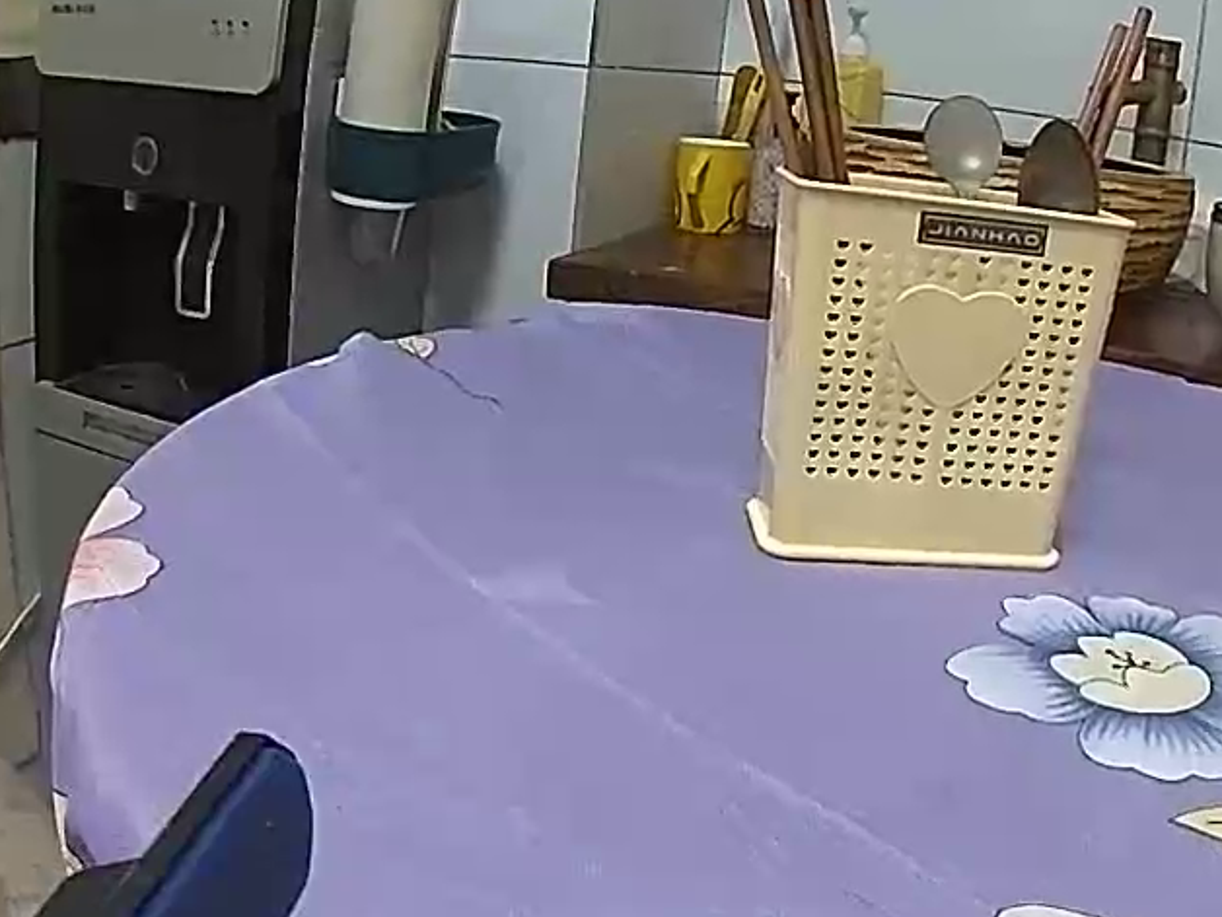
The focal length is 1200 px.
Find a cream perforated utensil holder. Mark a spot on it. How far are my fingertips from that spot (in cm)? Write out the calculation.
Where the fingertips would meet: at (785, 704), depth ≈ 13.1 cm
Cream perforated utensil holder: at (934, 331), depth ≈ 47.7 cm
Forward = object depth - fingertip depth = 47.7 - 13.1 = 34.6 cm
Right of the fingertips ≈ 5.9 cm
Down from the fingertips ≈ -5.9 cm
Distance = √(forward² + right² + down²) = √(34.6² + 5.9² + (-5.9)²) = 35.6 cm
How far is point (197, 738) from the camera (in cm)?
30.9
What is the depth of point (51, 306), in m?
1.01
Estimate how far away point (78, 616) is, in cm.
35.7
